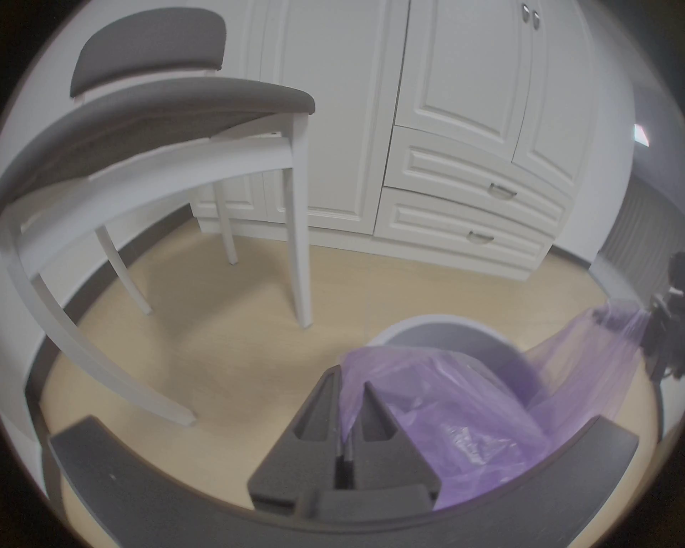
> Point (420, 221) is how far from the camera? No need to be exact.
Point (420, 221) sits about 59 cm away.
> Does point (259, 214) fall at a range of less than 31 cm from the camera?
no
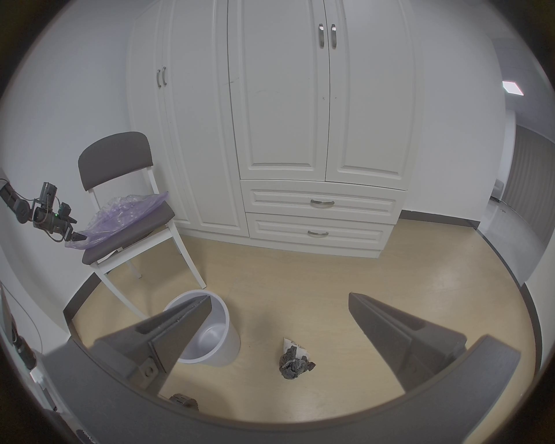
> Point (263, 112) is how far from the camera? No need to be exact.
Point (263, 112) sits about 52 cm away.
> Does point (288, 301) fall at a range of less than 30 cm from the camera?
no
